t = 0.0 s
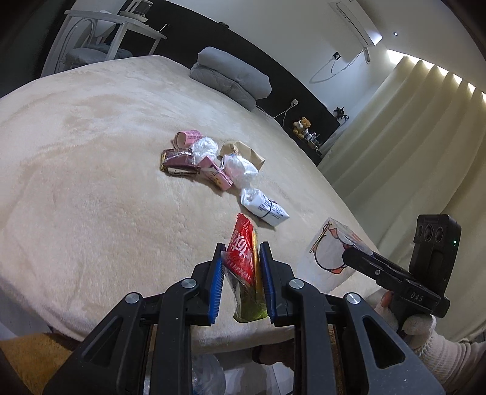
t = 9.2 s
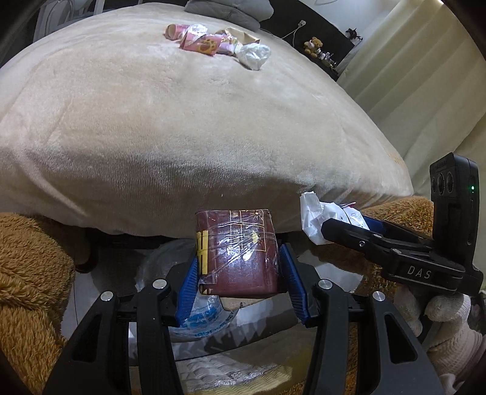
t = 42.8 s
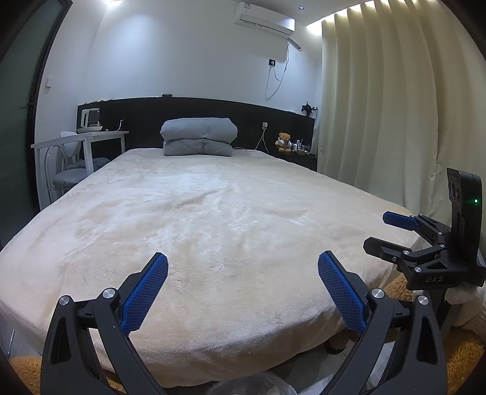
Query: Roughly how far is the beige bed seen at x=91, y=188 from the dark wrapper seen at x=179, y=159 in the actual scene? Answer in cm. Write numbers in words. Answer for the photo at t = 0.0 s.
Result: Fourteen centimetres
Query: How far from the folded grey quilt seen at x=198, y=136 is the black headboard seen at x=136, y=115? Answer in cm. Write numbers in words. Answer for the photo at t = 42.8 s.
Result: Eighty-three centimetres
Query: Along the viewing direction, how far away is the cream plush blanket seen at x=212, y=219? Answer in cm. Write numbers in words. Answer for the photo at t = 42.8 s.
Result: Forty-four centimetres
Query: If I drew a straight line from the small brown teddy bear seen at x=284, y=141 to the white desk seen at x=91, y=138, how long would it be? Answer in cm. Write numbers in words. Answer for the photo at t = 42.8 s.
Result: Two hundred two centimetres
